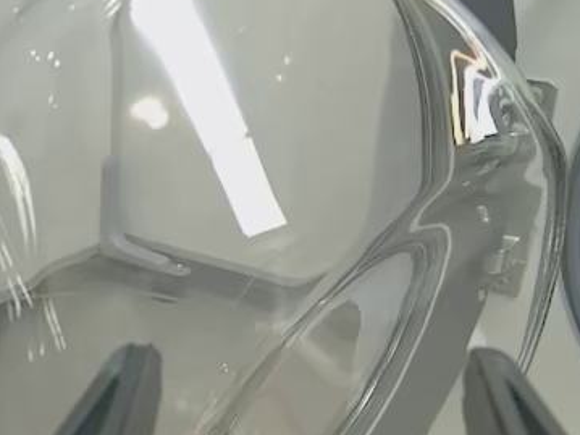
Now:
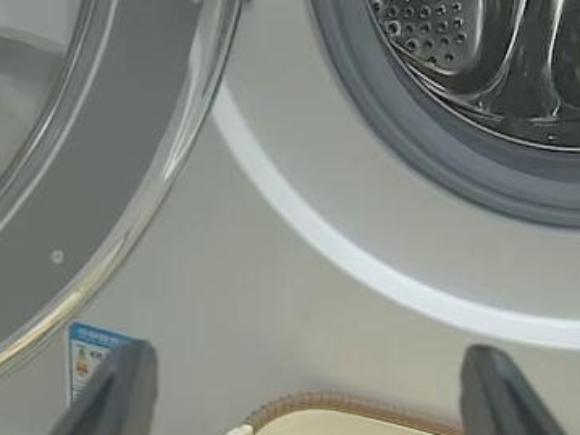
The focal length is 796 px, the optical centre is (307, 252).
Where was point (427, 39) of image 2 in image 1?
out of view
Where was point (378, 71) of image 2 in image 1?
out of view
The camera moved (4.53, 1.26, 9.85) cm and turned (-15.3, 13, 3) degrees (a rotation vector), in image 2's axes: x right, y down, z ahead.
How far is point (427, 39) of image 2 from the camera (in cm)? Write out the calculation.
Match in image 1: out of view, so can't triangulate
Depth by eye ≈ 74.4 cm
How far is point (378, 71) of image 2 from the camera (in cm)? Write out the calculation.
Match in image 1: out of view, so can't triangulate
Depth by eye ≈ 45.0 cm
